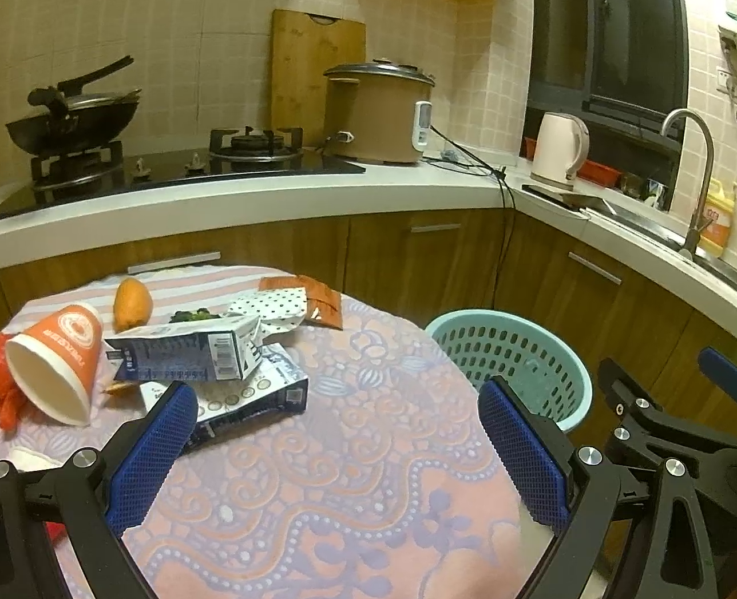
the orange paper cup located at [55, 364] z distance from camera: 0.187 m
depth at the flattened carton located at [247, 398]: 0.249 m
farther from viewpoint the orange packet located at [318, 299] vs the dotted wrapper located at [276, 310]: the orange packet
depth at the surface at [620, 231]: 0.596 m
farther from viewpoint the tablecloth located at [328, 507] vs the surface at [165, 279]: the surface at [165, 279]
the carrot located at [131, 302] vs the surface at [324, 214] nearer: the carrot located at [131, 302]
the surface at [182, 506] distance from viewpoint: 0.190 m
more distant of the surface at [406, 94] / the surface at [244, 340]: the surface at [406, 94]
